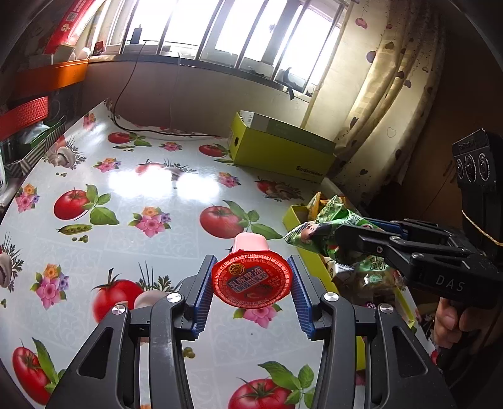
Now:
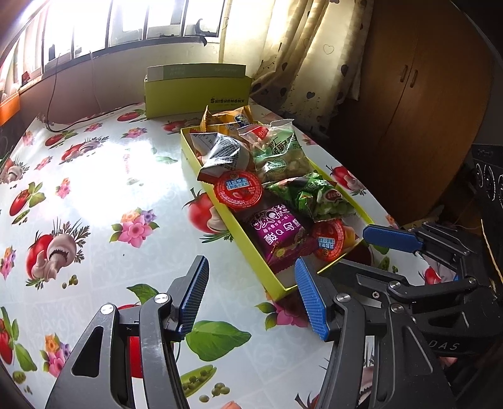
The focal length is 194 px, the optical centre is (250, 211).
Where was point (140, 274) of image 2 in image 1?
[270, 353]
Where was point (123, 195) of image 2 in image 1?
hidden
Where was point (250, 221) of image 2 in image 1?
hidden
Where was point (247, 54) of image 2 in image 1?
[331, 124]
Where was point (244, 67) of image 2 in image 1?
[334, 144]
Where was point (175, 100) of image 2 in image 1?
[267, 156]
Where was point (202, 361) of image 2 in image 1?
out of view
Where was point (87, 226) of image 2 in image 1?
hidden
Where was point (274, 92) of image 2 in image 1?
[335, 162]
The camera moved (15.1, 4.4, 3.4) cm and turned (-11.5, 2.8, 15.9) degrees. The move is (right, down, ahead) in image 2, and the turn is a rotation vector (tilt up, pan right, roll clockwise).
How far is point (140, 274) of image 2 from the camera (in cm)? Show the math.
In image 1: (270, 353)
Lens distortion: too large to triangulate
Estimated depth ≈ 15.5 cm
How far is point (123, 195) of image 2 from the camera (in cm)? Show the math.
In image 1: hidden, so can't triangulate
Estimated depth ≈ 21.4 cm
